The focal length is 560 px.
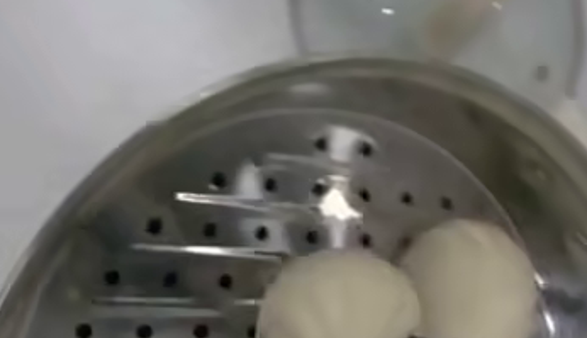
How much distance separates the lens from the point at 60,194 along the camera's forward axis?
37.5 cm

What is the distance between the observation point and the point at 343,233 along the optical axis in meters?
0.276

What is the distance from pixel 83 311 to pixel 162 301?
0.032 metres

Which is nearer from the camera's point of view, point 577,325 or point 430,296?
point 430,296

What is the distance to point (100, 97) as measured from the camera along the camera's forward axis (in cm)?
39.1

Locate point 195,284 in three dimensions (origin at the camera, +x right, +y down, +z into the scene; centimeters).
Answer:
(-4.4, 5.2, 24.9)

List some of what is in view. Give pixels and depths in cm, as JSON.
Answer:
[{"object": "held bun", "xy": [341, 313], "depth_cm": 22.1}]

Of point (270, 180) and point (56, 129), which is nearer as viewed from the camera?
point (270, 180)

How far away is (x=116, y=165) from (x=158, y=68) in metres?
0.240

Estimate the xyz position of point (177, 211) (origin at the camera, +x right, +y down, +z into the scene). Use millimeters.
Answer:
(-51, 19, 250)

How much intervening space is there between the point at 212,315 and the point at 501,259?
0.139 m

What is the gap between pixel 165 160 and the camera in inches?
9.80

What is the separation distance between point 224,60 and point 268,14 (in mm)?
51

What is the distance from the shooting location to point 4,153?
36.8cm

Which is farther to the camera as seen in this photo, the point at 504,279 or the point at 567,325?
the point at 567,325

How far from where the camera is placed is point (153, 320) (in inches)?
9.50

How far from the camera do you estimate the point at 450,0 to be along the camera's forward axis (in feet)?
1.544

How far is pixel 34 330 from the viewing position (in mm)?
221
